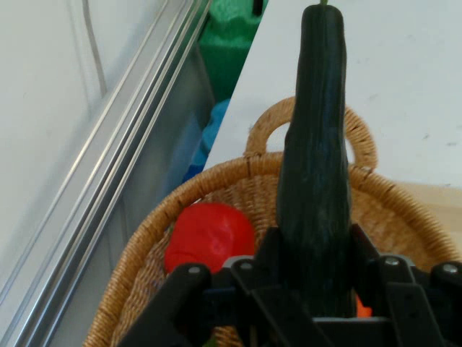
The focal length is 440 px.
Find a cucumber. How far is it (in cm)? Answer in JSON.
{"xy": [313, 210], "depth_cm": 16.4}
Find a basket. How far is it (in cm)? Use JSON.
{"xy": [400, 225], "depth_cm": 34.9}
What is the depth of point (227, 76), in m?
0.833
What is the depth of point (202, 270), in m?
0.135
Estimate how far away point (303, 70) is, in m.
0.186
